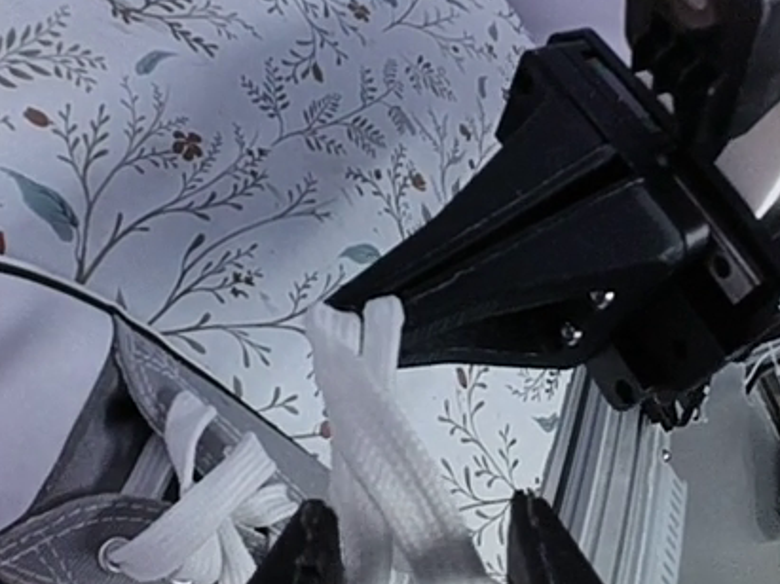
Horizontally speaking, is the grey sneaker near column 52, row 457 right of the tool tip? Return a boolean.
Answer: False
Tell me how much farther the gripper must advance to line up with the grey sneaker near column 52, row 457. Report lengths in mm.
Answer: That'd be 17 mm.
